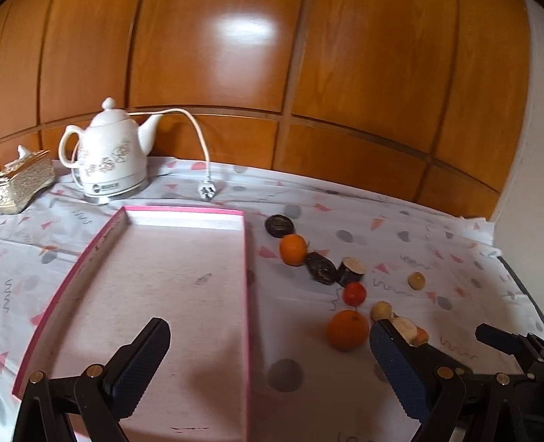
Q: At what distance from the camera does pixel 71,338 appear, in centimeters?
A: 14.4 centimeters.
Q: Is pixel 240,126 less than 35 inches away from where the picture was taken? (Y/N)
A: Y.
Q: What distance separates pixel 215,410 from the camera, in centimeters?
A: 13.0 centimeters.
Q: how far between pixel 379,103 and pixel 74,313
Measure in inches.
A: 25.4 inches.
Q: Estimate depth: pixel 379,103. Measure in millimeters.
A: 463 millimeters.
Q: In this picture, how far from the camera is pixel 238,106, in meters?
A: 0.480 meters.
